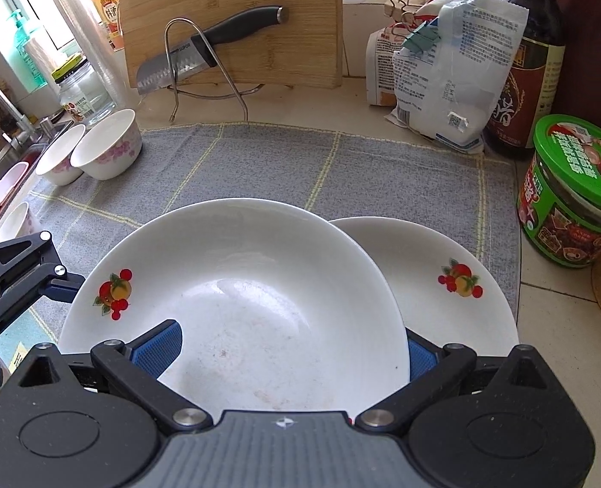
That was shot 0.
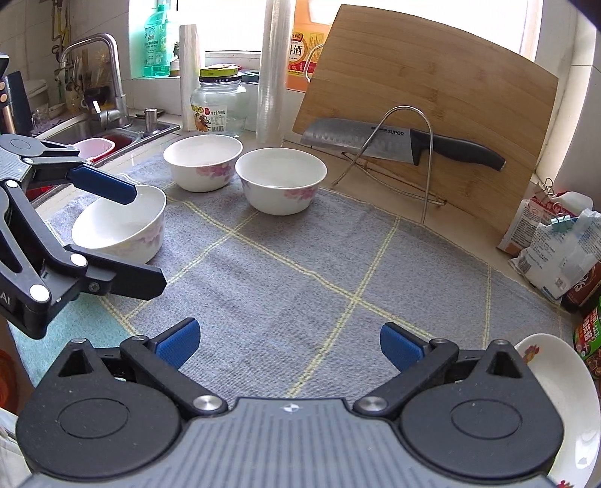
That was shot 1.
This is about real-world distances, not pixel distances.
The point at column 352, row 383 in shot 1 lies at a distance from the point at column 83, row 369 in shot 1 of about 18.8 cm.
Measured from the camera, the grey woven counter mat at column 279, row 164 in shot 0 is 30.9 cm away.
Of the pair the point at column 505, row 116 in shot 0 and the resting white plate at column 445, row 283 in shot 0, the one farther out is the point at column 505, row 116 in shot 0.
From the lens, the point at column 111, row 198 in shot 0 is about 34.8 cm away.
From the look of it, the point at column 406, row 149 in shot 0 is 28.3 cm from the camera.
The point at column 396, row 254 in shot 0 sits 20.3 cm from the camera.
